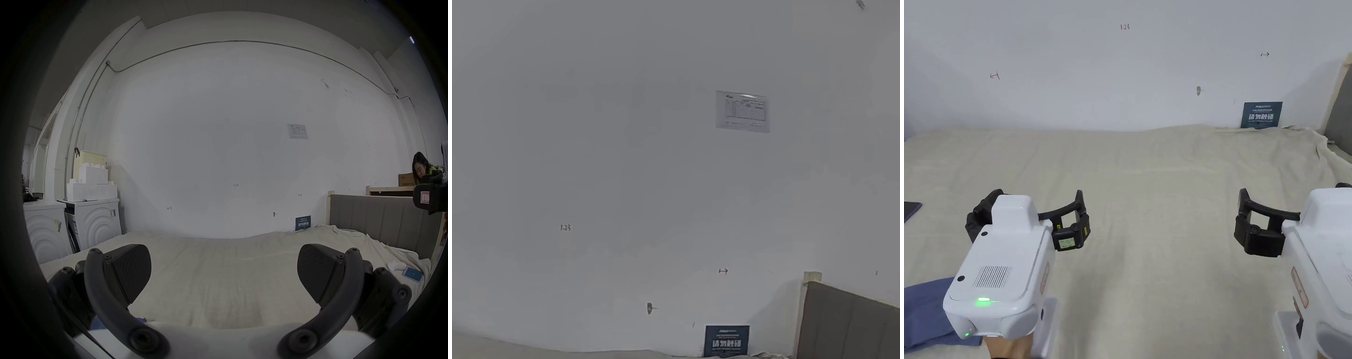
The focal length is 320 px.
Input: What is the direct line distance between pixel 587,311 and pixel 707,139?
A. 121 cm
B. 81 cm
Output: B
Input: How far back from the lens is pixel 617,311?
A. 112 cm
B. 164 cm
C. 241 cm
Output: A
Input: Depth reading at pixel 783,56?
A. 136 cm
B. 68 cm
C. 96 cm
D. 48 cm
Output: A
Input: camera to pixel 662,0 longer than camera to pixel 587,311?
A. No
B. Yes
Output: B
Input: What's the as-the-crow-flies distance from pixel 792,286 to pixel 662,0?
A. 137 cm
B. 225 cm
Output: A
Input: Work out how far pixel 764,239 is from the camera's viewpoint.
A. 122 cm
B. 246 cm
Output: A
